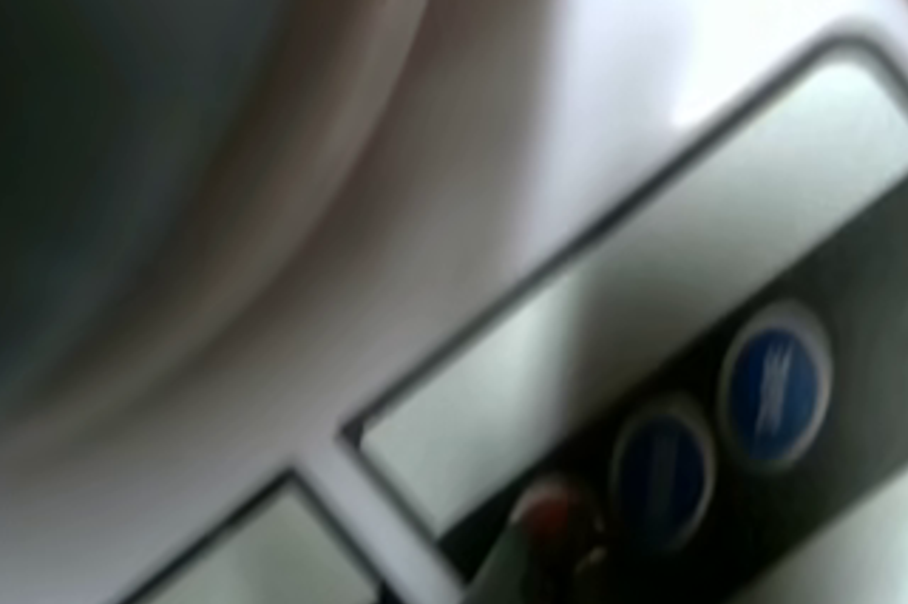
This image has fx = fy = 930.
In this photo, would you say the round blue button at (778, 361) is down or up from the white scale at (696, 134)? down
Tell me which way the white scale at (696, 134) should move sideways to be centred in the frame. left
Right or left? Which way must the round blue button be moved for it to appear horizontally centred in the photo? left
